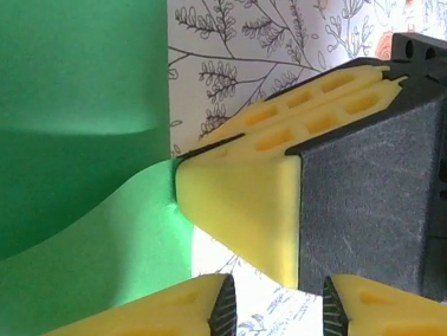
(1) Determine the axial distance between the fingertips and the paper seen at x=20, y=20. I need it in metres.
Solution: 0.026
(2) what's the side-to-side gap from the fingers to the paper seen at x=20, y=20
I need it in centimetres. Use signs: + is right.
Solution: -5.4
